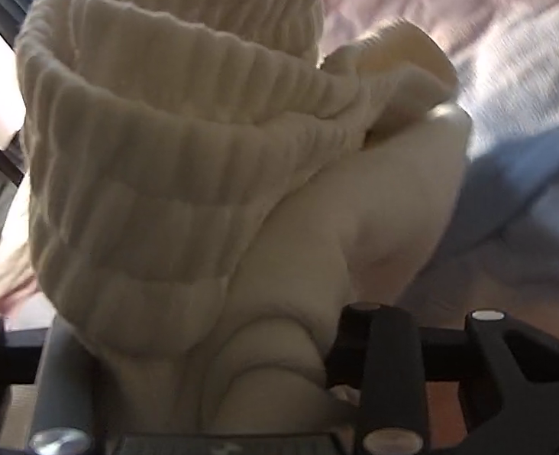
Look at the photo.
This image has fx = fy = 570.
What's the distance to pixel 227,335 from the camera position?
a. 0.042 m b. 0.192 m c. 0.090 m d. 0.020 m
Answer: c. 0.090 m
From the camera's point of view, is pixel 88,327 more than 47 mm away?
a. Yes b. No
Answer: a. Yes
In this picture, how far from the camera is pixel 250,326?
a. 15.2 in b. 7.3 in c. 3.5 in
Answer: c. 3.5 in
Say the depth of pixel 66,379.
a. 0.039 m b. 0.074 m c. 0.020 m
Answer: b. 0.074 m
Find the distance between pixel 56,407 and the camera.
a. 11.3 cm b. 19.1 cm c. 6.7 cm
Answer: c. 6.7 cm
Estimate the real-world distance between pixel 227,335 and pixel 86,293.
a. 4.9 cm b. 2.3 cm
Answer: b. 2.3 cm
